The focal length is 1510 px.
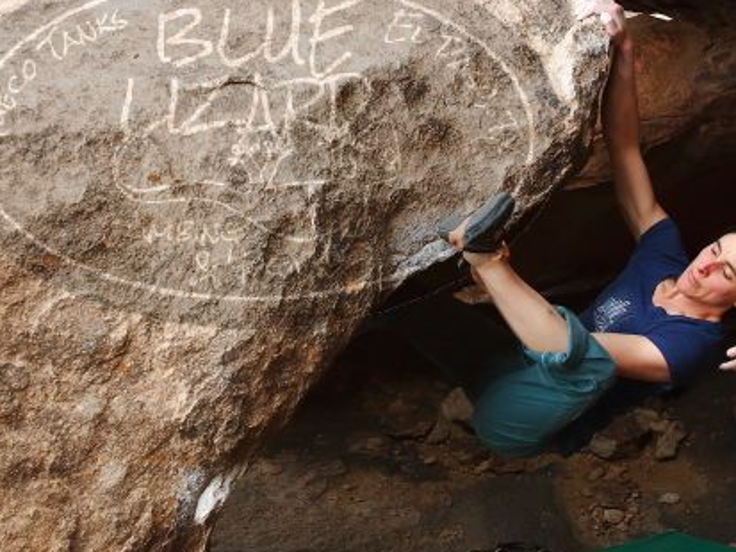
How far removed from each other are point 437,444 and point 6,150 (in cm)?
277

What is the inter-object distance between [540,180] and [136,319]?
792mm

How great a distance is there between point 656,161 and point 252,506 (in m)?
1.62

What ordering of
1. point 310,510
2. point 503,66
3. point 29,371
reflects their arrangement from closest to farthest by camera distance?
1. point 29,371
2. point 503,66
3. point 310,510

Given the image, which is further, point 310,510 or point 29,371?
point 310,510

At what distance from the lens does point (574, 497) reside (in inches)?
186

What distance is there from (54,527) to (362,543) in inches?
86.7

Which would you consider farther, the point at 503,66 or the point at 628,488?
the point at 628,488

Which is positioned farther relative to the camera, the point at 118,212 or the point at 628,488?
the point at 628,488

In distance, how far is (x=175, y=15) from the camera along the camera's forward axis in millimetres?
2637

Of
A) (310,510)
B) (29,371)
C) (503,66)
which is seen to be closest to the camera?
(29,371)

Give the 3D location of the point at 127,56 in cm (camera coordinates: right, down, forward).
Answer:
(-41, -37, 255)

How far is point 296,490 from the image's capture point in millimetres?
4688

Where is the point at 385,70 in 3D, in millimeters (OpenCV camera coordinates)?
(30, -354, 2623)

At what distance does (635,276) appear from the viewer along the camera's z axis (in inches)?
120

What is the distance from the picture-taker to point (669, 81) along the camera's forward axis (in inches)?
178

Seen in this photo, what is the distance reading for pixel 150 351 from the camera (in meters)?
2.39

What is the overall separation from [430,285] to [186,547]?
2.27 ft

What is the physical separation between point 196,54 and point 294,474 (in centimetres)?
241

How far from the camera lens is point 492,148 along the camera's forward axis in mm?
2687

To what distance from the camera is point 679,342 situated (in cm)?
287

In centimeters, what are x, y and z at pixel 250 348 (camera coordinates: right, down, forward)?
(-19, 12, 245)

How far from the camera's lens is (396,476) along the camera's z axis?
4.78 meters
